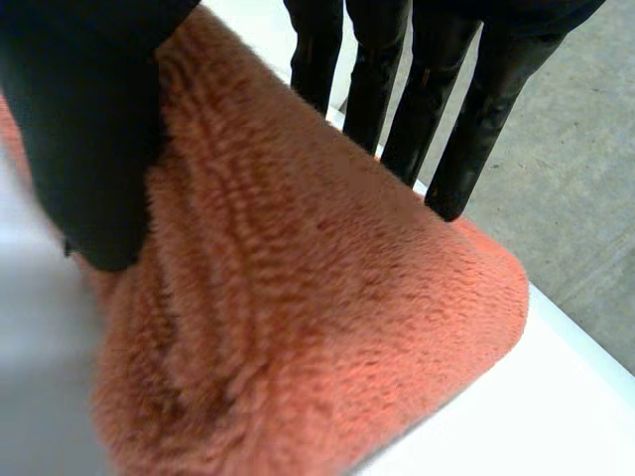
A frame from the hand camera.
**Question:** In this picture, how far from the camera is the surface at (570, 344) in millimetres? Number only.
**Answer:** 403

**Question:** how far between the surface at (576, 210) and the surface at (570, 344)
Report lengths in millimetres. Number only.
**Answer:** 236

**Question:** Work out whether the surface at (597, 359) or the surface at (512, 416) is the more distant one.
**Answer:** surface at (597, 359)

